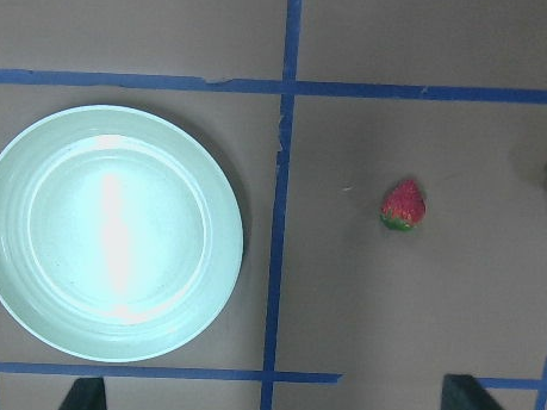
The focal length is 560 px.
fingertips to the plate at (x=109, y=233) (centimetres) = 29.6
